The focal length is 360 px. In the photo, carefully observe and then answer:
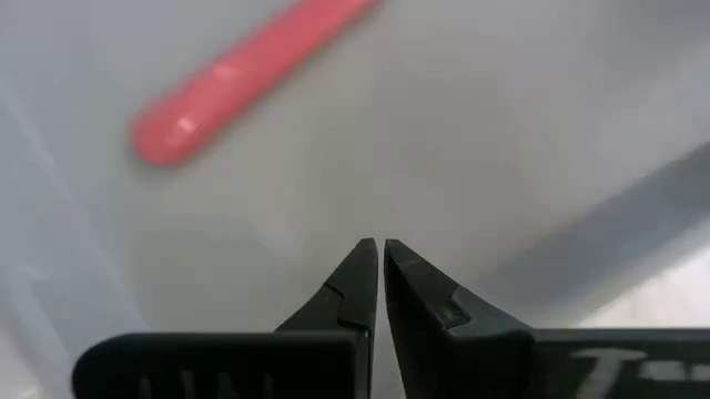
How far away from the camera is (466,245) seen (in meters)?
0.121

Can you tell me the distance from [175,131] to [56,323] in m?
0.075

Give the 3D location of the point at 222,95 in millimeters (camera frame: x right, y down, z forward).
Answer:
(-42, -33, 116)

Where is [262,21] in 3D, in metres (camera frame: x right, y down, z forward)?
(-0.030, -0.058, 0.119)

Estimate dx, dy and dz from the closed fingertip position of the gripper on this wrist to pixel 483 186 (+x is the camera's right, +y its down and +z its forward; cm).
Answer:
(3.3, -2.2, 1.2)

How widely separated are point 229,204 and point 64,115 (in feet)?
0.200

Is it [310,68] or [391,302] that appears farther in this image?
[310,68]

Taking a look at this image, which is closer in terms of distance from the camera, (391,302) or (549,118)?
(391,302)

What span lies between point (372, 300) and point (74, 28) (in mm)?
129

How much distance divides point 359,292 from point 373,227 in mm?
49

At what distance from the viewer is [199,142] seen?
118 mm

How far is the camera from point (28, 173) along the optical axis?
0.384ft

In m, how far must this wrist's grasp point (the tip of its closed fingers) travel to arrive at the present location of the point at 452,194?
0.032

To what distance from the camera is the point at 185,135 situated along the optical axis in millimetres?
116

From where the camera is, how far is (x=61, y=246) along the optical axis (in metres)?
0.117

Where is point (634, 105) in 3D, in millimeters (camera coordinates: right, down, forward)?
(97, -32, 123)

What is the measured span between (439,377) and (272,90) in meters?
0.098

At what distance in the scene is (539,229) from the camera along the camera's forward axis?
122 mm

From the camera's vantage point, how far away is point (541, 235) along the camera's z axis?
122 mm

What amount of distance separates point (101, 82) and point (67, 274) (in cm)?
6.4

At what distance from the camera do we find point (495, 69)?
0.122 metres

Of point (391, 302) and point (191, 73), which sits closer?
point (391, 302)

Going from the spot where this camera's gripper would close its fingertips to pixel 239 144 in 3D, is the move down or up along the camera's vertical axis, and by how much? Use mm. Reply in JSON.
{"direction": "up", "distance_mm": 36}

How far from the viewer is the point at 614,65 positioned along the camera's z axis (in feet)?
0.405

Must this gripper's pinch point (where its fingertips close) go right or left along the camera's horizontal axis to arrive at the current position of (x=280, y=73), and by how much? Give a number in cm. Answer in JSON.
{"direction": "left", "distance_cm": 3.4}
